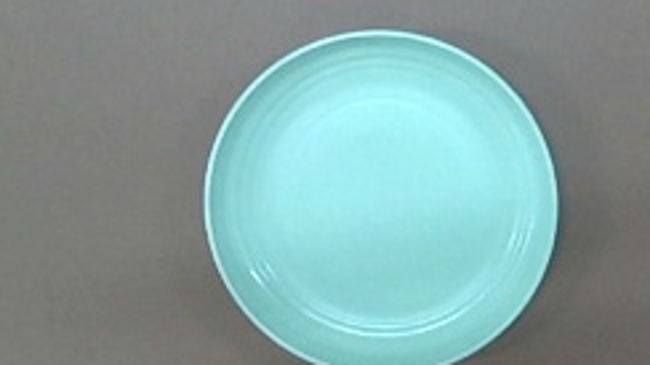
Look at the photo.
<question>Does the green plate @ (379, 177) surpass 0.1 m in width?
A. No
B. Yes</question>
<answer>B.</answer>
